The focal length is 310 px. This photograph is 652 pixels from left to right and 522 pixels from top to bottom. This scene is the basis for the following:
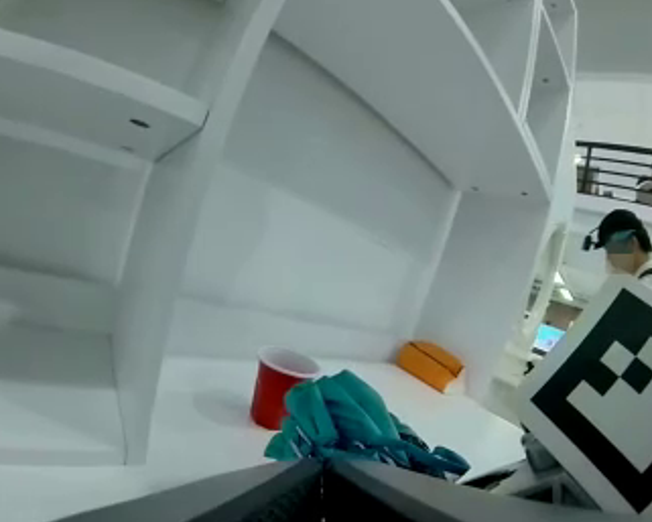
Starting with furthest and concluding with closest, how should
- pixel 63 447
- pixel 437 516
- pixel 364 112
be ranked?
pixel 364 112 > pixel 63 447 > pixel 437 516

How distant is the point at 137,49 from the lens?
32.2 cm

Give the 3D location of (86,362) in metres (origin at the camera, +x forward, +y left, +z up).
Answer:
(0.278, 0.270, -0.105)

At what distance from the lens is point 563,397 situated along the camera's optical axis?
7.9 centimetres

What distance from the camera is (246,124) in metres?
0.443

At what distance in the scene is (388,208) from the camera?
0.665m

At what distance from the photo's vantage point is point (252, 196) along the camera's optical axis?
1.542 ft

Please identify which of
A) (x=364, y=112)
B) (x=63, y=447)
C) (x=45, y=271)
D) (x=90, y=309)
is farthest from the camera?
(x=364, y=112)

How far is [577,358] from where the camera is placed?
3.25 inches

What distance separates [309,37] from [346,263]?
40.0cm

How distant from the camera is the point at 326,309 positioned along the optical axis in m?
0.606

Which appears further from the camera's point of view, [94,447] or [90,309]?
[90,309]

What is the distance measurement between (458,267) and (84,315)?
80.2 centimetres

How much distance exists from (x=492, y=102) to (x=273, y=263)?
0.435 m

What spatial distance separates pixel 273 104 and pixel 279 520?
20.16 inches

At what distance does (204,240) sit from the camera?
1.424ft

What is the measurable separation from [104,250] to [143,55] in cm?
25.4

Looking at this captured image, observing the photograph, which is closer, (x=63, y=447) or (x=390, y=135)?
(x=63, y=447)

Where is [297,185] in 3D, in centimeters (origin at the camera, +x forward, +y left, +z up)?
(51.7, 4.7, 12.7)

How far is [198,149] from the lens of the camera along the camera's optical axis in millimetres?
186

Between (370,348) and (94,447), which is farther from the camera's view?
(370,348)

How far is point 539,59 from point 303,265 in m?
0.755

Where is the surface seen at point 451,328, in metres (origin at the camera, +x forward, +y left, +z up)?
(0.751, -0.329, -0.168)
